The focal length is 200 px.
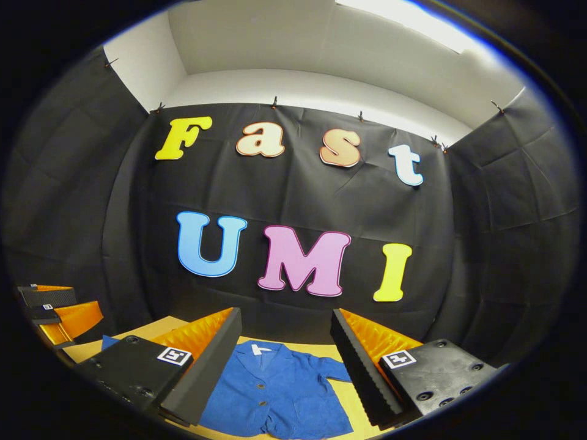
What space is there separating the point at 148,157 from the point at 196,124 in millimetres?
353

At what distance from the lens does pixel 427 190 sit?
0.926 meters

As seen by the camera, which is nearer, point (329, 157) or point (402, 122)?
point (329, 157)

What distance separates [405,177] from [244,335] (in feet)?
4.116

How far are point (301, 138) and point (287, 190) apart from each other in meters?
0.358

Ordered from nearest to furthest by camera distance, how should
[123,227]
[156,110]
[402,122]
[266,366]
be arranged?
[266,366] → [123,227] → [156,110] → [402,122]

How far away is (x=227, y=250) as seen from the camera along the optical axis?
2.678 feet

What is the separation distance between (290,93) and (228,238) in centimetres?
118.2

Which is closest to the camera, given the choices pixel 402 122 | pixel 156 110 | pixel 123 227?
pixel 123 227

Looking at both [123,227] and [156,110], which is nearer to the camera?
[123,227]

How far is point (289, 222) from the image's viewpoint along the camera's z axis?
0.849 metres

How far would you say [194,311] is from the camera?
2.534 ft

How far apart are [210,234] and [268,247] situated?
27.5 centimetres

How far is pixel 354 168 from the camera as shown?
0.927m

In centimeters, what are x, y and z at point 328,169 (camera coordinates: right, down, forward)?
(17.2, -27.9, 91.7)

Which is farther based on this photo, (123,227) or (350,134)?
(350,134)

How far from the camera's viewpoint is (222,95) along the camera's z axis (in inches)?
40.34

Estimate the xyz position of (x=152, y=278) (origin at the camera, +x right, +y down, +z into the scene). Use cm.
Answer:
(-70.5, 32.9, 75.4)

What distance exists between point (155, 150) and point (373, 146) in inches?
49.65

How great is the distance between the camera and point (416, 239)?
842mm

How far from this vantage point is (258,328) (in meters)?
0.771

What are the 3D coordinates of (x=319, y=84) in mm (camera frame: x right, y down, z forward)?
(223, -1261, 1221)

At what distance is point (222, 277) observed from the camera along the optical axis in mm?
798
